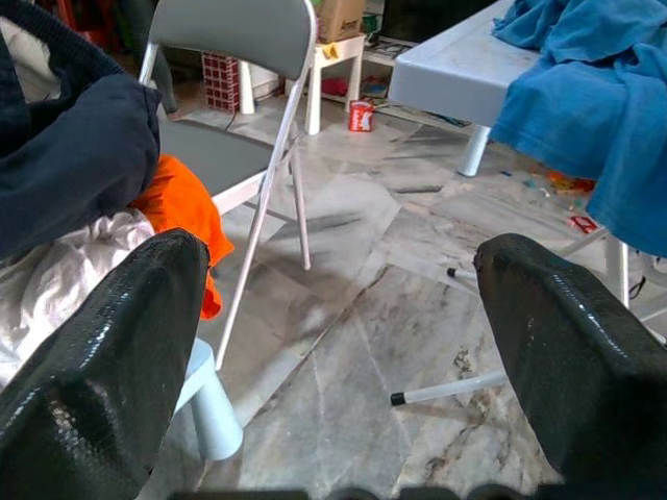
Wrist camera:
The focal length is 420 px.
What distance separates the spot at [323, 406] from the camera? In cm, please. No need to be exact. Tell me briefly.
About 94 cm.
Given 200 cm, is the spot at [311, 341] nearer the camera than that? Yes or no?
Yes.
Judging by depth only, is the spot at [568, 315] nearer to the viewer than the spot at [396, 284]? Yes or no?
Yes.
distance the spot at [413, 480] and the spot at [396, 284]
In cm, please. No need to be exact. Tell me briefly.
57 cm
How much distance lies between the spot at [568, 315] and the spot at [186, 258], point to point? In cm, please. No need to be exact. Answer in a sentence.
They're about 7 cm apart.
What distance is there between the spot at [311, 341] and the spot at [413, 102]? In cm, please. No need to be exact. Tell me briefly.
Approximately 76 cm.
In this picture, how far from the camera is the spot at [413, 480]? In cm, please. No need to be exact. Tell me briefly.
Depth: 83 cm.
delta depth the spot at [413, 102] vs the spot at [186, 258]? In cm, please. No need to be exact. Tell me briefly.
Approximately 36 cm.
